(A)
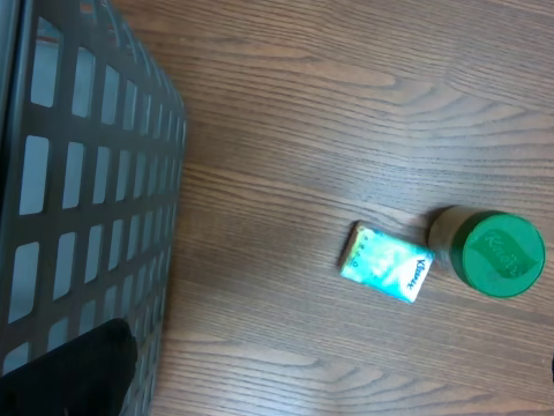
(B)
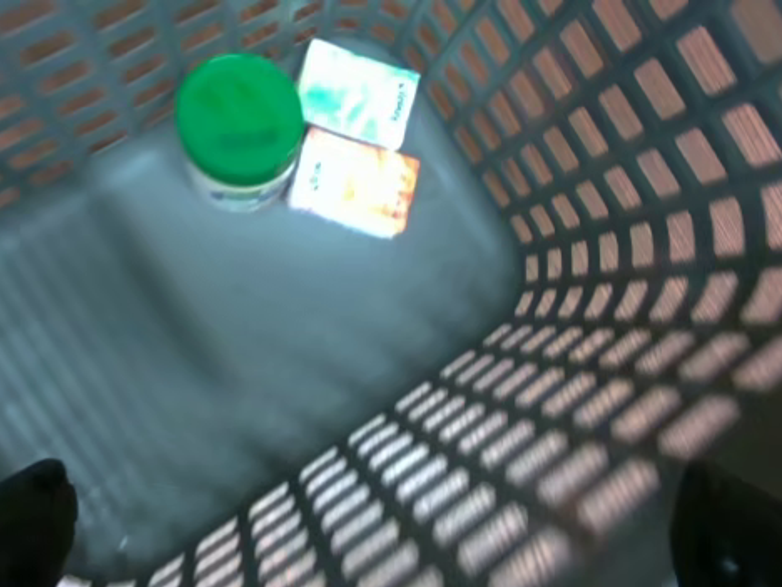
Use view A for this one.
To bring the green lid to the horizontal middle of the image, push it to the left.
